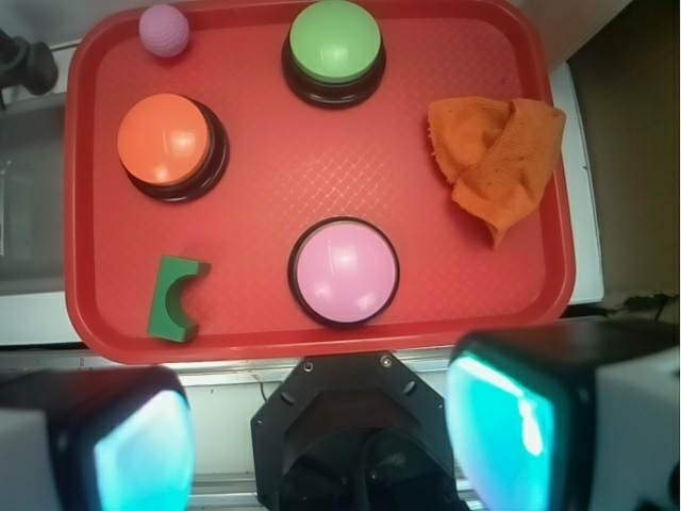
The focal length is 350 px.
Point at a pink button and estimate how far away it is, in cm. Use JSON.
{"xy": [345, 273], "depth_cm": 25.4}
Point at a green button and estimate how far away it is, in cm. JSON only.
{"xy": [335, 42], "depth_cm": 26.3}
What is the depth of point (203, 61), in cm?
29.6
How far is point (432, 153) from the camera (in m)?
0.295
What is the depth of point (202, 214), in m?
0.289
